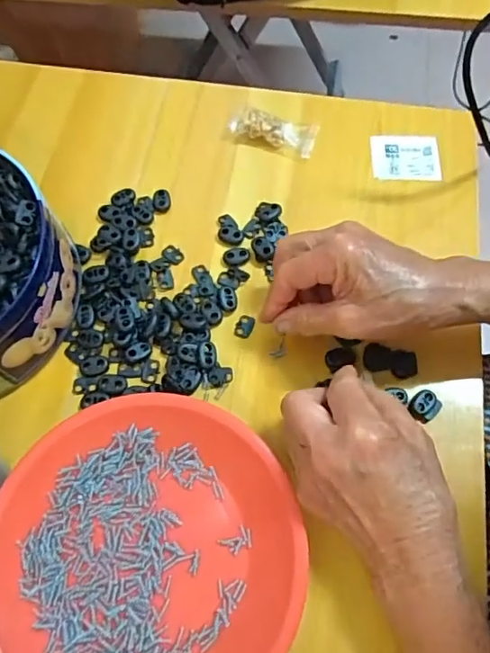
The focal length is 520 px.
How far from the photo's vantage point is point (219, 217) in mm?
444

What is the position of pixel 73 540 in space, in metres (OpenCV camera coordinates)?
(-0.111, 0.138, 0.338)

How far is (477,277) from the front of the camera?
1.076 feet

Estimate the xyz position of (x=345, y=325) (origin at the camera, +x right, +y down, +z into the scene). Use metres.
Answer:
(0.064, -0.001, 0.334)

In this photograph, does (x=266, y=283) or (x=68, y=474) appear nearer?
(x=68, y=474)

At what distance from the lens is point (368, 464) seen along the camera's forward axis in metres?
0.282

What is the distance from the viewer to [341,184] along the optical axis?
0.458 metres

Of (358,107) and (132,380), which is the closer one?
(132,380)

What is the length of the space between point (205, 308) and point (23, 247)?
137mm

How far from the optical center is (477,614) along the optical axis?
0.268 metres

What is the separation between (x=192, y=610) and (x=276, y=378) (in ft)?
0.528

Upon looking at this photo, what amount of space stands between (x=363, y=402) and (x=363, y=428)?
0.021m

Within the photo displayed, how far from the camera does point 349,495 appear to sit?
289mm

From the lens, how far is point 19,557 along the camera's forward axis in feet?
1.072

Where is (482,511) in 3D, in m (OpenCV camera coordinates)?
(0.159, 0.124, 0.351)

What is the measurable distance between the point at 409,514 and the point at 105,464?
7.80 inches

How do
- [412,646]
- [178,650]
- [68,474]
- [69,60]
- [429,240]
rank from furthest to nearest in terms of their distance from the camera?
1. [69,60]
2. [429,240]
3. [68,474]
4. [178,650]
5. [412,646]

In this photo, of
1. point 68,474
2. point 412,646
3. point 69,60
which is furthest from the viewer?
point 69,60

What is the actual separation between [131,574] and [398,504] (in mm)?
172

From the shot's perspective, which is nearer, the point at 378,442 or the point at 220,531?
the point at 378,442

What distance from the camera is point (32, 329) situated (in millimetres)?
357

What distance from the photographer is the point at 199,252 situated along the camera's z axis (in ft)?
1.420

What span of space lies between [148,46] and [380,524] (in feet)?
3.714
